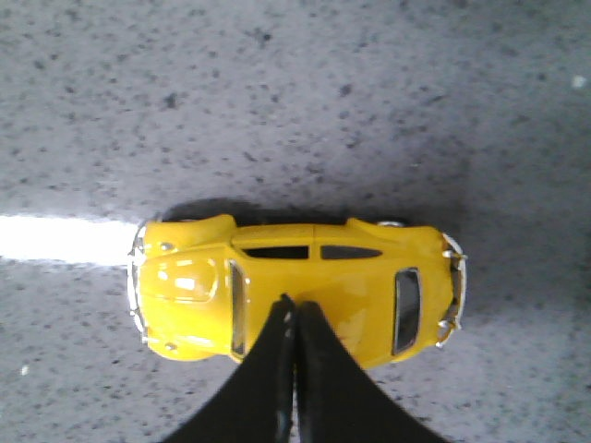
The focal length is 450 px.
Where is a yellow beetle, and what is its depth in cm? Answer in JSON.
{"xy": [386, 281], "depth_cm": 13.0}
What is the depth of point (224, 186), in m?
0.161
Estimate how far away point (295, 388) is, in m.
0.102
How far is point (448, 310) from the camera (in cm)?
14.2
